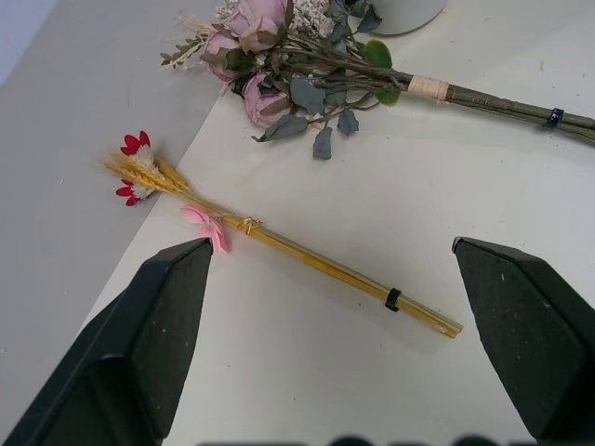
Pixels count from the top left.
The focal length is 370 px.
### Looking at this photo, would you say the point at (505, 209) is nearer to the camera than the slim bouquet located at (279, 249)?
yes

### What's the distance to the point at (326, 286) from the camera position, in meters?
0.241m

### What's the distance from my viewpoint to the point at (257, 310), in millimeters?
255mm

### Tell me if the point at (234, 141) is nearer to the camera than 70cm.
yes

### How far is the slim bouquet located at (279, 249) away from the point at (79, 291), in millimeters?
202mm

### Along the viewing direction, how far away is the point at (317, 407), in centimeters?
21.9cm

